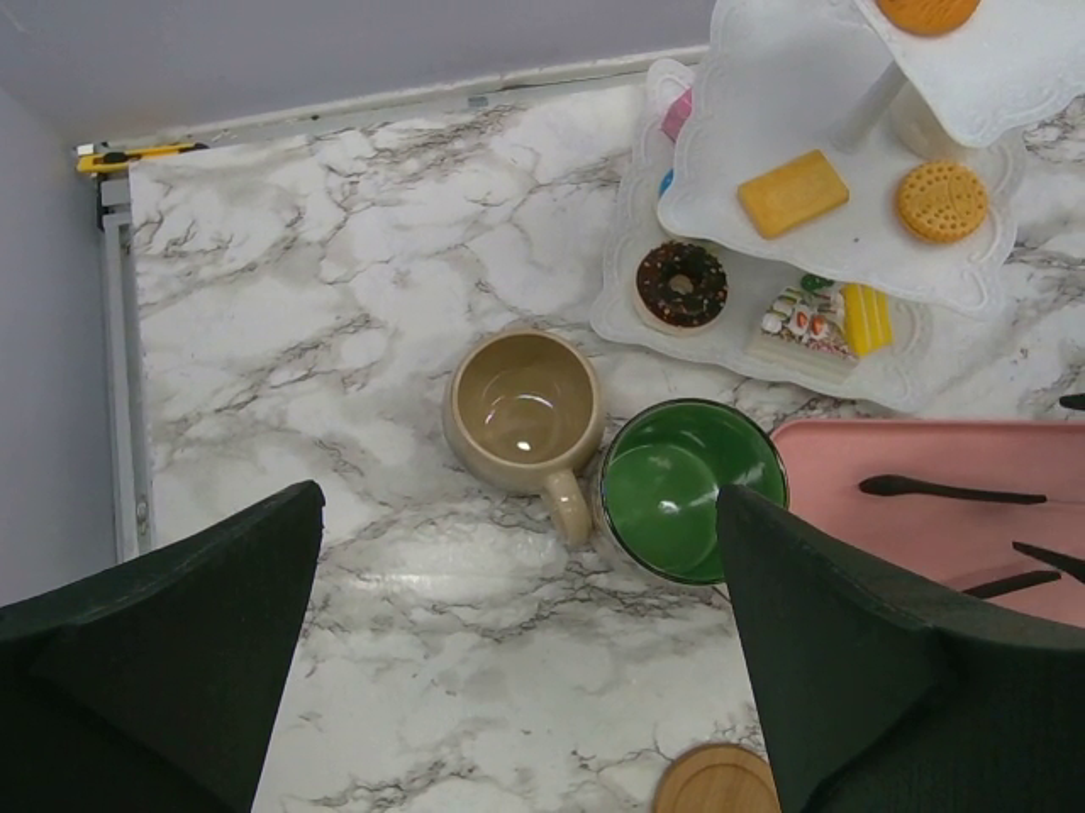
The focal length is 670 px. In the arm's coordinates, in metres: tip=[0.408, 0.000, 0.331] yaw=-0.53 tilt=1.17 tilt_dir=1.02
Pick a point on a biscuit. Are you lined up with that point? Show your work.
Biscuit: at (794, 192)
Spot straight below the gripper: (514, 578)
Error right in the image ~ 0.154 m
Error up in the image ~ 0.202 m
Image right, in the arm's axes = (cos(yaw), sin(yaw)) = (cos(-0.53), sin(-0.53)) = (0.863, -0.506)
Image up, in the arm's axes = (-sin(yaw), cos(yaw)) = (0.506, 0.863)
Move = error right * image right + error up * image up = 0.154 * (0.863, -0.506) + 0.202 * (0.506, 0.863) = (0.235, 0.096) m
New position = tip + move = (0.408, 0.000) + (0.235, 0.096) = (0.643, 0.096) m
Length of the move = sqrt(0.235**2 + 0.096**2) = 0.254 m
Lined up (within 0.02 m)? 0.254 >= 0.02, so no
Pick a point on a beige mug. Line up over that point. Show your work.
Beige mug: at (521, 407)
Spot straight below the gripper: (514, 578)
Error right in the image ~ 0.003 m
Error up in the image ~ 0.113 m
Image right, in the arm's axes = (cos(yaw), sin(yaw)) = (cos(-0.53), sin(-0.53)) = (0.863, -0.506)
Image up, in the arm's axes = (-sin(yaw), cos(yaw)) = (0.506, 0.863)
Move = error right * image right + error up * image up = 0.003 * (0.863, -0.506) + 0.113 * (0.506, 0.863) = (0.060, 0.096) m
New position = tip + move = (0.408, 0.000) + (0.060, 0.096) = (0.468, 0.096) m
Length of the move = sqrt(0.060**2 + 0.096**2) = 0.113 m
Lined up before the move (within 0.02 m)? 0.113 >= 0.02, so no
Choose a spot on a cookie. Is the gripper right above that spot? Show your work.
Cookie: at (941, 197)
Spot straight below the gripper: (514, 578)
Error right in the image ~ 0.237 m
Error up in the image ~ 0.200 m
Image right, in the arm's axes = (cos(yaw), sin(yaw)) = (cos(-0.53), sin(-0.53)) = (0.863, -0.506)
Image up, in the arm's axes = (-sin(yaw), cos(yaw)) = (0.506, 0.863)
Move = error right * image right + error up * image up = 0.237 * (0.863, -0.506) + 0.200 * (0.506, 0.863) = (0.306, 0.053) m
New position = tip + move = (0.408, 0.000) + (0.306, 0.053) = (0.714, 0.053) m
Length of the move = sqrt(0.306**2 + 0.053**2) = 0.311 m
Lined up (within 0.02 m)? 0.311 >= 0.02, so no
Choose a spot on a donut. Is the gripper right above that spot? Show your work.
Donut: at (682, 280)
Spot straight below the gripper: (514, 578)
Error right in the image ~ 0.118 m
Error up in the image ~ 0.208 m
Image right, in the arm's axes = (cos(yaw), sin(yaw)) = (cos(-0.53), sin(-0.53)) = (0.863, -0.506)
Image up, in the arm's axes = (-sin(yaw), cos(yaw)) = (0.506, 0.863)
Move = error right * image right + error up * image up = 0.118 * (0.863, -0.506) + 0.208 * (0.506, 0.863) = (0.207, 0.120) m
New position = tip + move = (0.408, 0.000) + (0.207, 0.120) = (0.615, 0.120) m
Length of the move = sqrt(0.207**2 + 0.120**2) = 0.239 m
Lined up (within 0.02 m)? 0.239 >= 0.02, so no
